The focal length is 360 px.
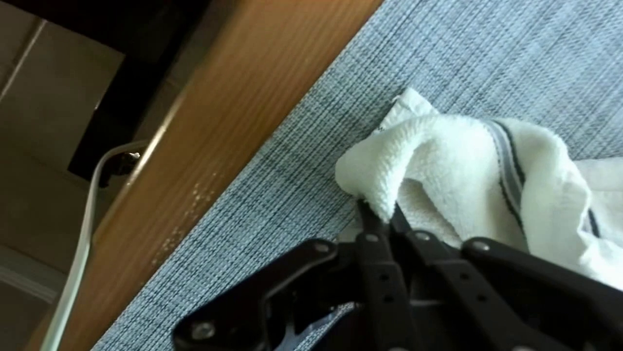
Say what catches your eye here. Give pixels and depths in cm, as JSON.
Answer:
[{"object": "kitchen towel", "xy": [457, 165], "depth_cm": 18.7}]

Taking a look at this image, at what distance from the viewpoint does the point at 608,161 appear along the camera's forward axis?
25.6 cm

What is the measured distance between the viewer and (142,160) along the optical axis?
0.715 ft

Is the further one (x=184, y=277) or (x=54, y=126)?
(x=54, y=126)

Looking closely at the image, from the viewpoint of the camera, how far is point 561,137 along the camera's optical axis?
0.253m

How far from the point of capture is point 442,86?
234 mm

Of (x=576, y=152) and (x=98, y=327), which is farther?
(x=576, y=152)

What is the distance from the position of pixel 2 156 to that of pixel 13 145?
0.035 m

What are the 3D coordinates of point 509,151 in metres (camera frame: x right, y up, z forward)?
(0.108, 0.015, 0.197)

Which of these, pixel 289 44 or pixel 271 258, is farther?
pixel 271 258

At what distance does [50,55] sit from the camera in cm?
74.7

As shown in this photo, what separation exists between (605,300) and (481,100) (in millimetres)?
171

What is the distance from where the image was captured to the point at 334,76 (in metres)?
0.222

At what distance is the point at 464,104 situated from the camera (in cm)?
23.8

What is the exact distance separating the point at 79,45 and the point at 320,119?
2.495ft

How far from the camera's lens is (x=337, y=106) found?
22.6cm

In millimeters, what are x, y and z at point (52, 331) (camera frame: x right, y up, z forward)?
(-127, -74, 173)

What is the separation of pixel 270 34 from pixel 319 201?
108 millimetres
